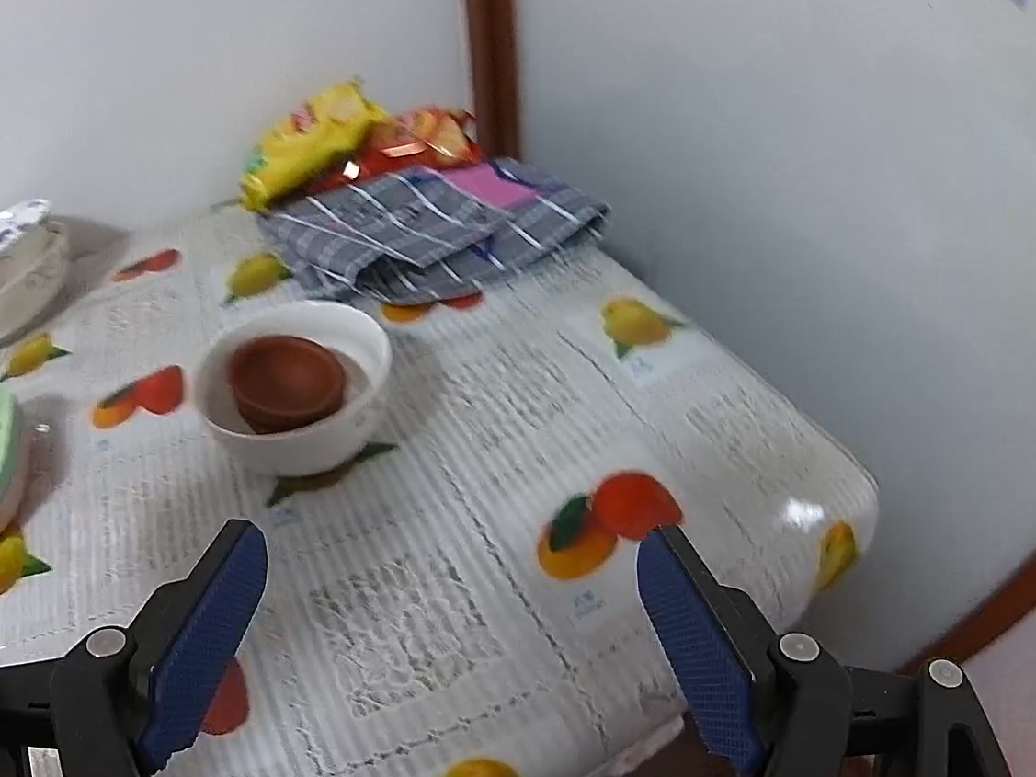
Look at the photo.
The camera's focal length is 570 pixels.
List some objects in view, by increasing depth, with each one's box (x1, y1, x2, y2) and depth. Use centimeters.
brown bowl: [226, 336, 346, 434], 32.0 cm
white bowl: [194, 301, 392, 477], 34.9 cm
blue plaid cloth: [258, 159, 608, 304], 47.4 cm
yellow snack bag: [241, 81, 388, 211], 54.9 cm
red snack bag: [302, 107, 485, 195], 57.2 cm

